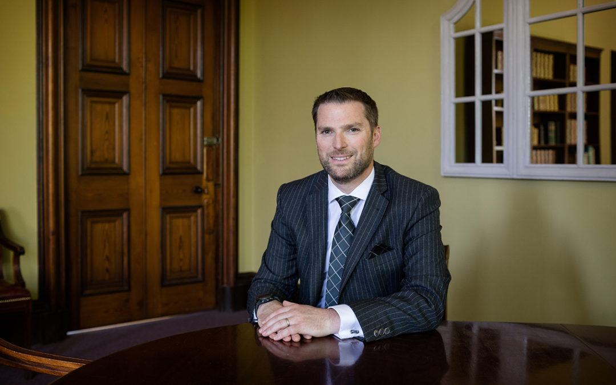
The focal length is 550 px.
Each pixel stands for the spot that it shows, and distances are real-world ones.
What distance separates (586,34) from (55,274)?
3.39 metres

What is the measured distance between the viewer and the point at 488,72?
291 cm

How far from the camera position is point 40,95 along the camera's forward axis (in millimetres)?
3605

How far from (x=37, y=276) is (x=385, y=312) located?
299 cm

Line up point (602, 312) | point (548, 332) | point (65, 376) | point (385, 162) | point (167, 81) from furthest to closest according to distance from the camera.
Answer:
point (167, 81) → point (385, 162) → point (602, 312) → point (548, 332) → point (65, 376)

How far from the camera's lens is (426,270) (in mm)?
1659

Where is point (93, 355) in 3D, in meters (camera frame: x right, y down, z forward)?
(-1.32, 1.00, 3.39)

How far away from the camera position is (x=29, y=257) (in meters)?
3.63

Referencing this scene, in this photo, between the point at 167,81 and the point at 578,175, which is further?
the point at 167,81

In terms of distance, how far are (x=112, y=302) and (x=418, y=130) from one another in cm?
248

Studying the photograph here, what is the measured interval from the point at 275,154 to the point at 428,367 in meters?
3.37

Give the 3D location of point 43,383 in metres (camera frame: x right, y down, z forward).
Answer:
(-1.43, 1.03, 3.00)

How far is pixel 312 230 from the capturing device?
6.20 feet

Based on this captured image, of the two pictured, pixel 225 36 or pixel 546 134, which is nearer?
pixel 546 134

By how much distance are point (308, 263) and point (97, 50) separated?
275 cm

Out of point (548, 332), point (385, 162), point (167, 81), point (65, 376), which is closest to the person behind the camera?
point (65, 376)

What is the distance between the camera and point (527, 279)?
2.77 m

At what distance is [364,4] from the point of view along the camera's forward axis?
3.60 metres

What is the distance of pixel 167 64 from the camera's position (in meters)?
4.16

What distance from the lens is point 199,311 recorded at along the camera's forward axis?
14.4 feet

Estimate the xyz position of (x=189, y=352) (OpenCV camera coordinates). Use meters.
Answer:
(-0.27, 0.36, 1.24)

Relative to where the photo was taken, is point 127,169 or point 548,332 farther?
point 127,169

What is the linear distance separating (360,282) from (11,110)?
284 cm
